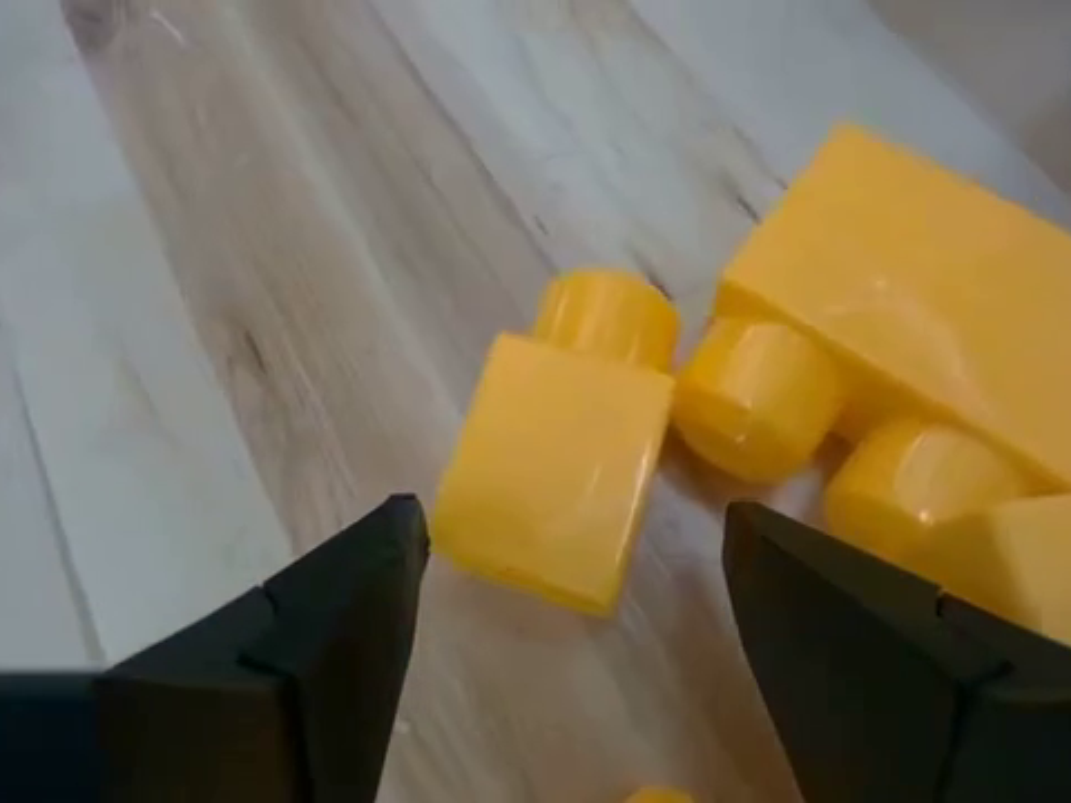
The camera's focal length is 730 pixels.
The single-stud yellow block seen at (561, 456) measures 30 millimetres across.
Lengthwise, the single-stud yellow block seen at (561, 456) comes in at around 57 millimetres.
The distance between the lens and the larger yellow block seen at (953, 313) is 115 millimetres.
